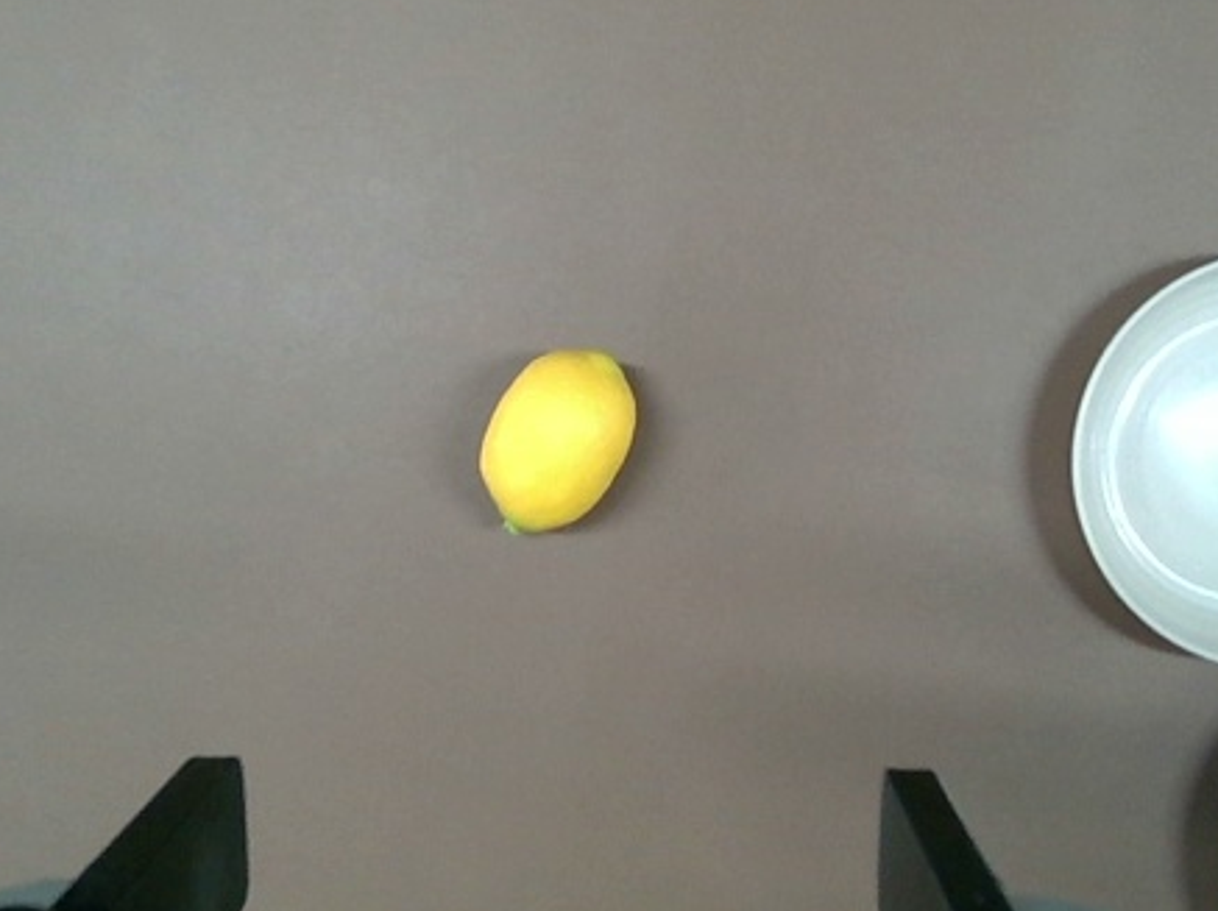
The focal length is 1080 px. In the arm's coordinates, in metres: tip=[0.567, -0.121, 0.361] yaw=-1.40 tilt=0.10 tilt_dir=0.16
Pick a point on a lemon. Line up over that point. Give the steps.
Lemon: at (558, 435)
Where the gripper would land: (614, 548)
Offset right in the image ≈ -0.022 m
Offset up in the image ≈ 0.057 m
Image right, in the arm's axes = (cos(yaw), sin(yaw)) = (cos(-1.40), sin(-1.40)) = (0.170, -0.985)
Image up, in the arm's axes = (-sin(yaw), cos(yaw)) = (0.985, 0.170)
Move = offset right × image right + offset up × image up = -0.022 × (0.170, -0.985) + 0.057 × (0.985, 0.170) = (0.052, 0.031) m
Goal = tip + move = (0.567, -0.121) + (0.052, 0.031) = (0.619, -0.090) m
Length of the move = √(0.052² + 0.031²) = 0.061 m
Lined up before moving (within 0.02 m)? 0.061 ≥ 0.02, so no
